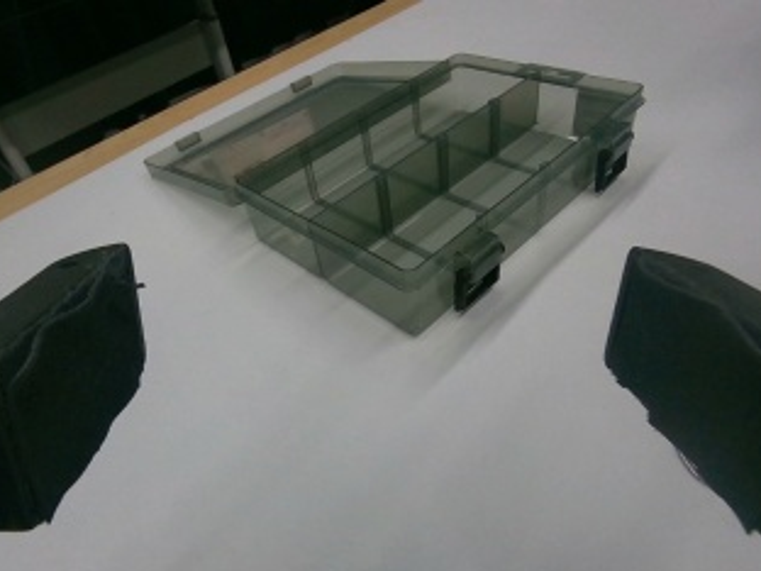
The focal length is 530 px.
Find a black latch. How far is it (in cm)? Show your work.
Location: (476, 274)
Opposite edges: (472, 303), (484, 236)
Size in pixels = √((484 - 472)² + (303 - 236)²) = 68 px
True size ≈ 3.2 cm
Depth = focal length × true size / size in pixels = 530 × 3.2 / 68 = 24.9 cm
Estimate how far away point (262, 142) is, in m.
0.40
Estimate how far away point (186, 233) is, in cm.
33.7
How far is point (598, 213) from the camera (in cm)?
28.3
